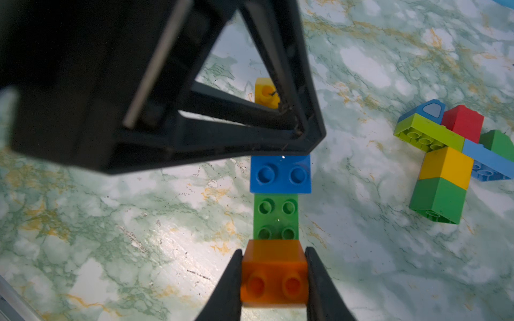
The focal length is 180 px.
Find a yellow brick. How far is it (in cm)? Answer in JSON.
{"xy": [447, 164], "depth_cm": 20.7}
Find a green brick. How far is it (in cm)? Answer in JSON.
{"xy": [275, 207], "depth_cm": 10.4}
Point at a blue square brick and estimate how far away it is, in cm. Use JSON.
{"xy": [279, 174], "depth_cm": 9.4}
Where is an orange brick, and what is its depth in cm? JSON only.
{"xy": [275, 281], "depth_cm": 8.1}
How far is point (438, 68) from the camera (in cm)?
27.6
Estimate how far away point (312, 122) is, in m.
0.079
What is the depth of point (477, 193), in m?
0.234
